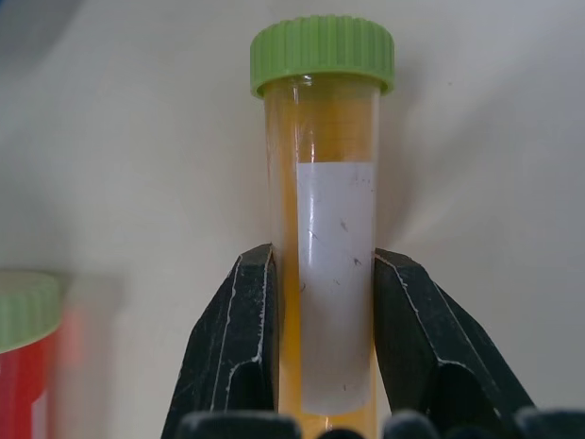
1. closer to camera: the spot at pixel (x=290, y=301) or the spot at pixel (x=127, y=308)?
The spot at pixel (x=290, y=301)
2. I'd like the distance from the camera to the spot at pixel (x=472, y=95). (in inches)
~4.1 inches
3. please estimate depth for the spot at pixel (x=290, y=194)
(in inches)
~3.3 inches
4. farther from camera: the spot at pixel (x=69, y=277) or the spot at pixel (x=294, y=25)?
The spot at pixel (x=69, y=277)
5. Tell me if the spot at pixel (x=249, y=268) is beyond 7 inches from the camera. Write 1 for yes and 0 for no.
0
